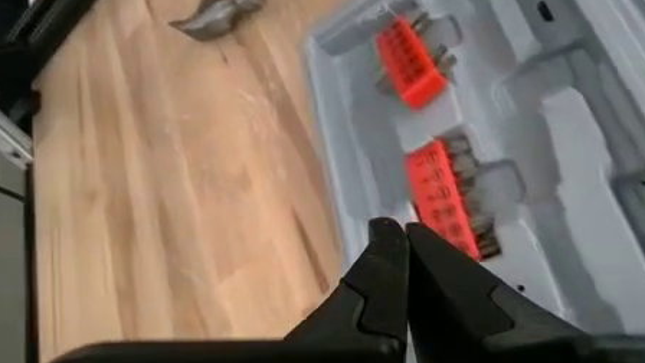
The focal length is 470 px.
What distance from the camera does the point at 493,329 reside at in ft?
0.193

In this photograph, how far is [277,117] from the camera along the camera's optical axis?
266 millimetres

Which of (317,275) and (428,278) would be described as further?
(317,275)

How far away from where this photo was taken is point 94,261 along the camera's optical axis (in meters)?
0.349

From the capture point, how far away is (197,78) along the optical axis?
0.326 meters

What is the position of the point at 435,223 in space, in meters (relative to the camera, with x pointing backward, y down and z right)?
(-0.175, 0.016, 0.043)

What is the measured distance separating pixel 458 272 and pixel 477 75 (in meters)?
0.130

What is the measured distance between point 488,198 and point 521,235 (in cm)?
1.9

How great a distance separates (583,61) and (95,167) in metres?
0.354

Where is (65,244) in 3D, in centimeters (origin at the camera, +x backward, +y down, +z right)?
(-38.2, 4.8, -19.8)

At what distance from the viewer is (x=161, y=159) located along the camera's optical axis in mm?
328

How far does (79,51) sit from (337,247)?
1.246ft

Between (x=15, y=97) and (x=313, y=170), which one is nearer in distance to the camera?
(x=313, y=170)

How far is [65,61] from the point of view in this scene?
483 mm

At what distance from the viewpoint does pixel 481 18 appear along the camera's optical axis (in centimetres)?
19.0

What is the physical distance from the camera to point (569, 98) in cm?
15.5

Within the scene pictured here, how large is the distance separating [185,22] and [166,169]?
100 mm

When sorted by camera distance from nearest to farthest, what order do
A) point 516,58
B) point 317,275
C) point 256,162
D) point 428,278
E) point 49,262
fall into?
1. point 428,278
2. point 516,58
3. point 317,275
4. point 256,162
5. point 49,262

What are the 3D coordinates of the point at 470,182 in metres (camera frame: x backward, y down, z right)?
(-0.174, 0.000, 0.057)

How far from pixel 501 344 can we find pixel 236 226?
0.220 m

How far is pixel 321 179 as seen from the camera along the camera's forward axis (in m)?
0.234

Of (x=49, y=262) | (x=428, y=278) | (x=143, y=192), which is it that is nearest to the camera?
(x=428, y=278)

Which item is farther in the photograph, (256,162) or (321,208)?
(256,162)
